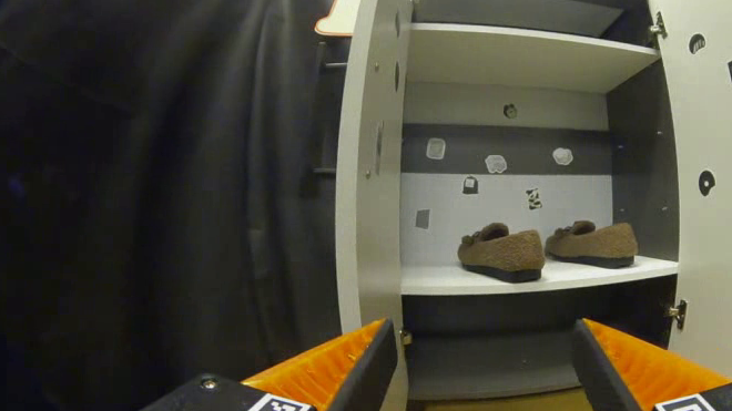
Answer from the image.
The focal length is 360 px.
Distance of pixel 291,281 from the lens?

85.7 centimeters

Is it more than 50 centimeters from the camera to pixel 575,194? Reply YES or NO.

YES

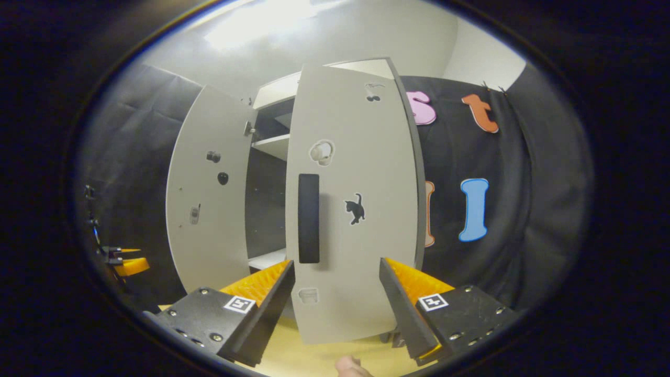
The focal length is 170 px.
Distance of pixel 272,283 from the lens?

9.9 centimeters

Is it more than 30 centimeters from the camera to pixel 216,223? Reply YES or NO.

YES

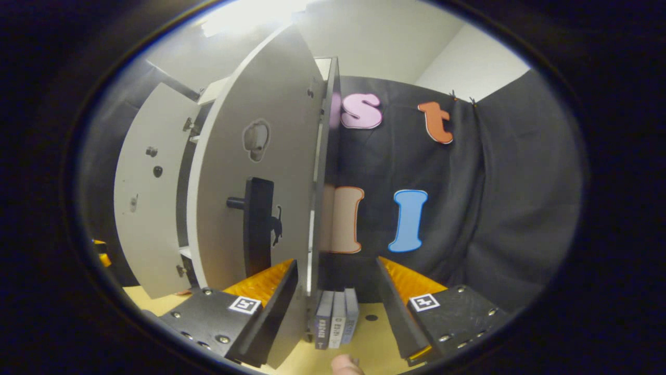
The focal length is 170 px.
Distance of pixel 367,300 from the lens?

66.6 centimeters

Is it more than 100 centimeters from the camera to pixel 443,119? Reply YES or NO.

NO

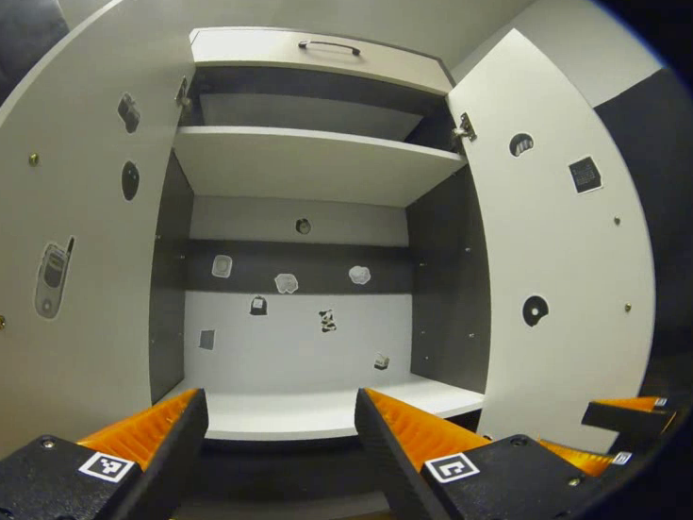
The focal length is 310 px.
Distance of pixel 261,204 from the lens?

59.8 centimeters

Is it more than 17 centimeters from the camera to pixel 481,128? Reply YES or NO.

YES

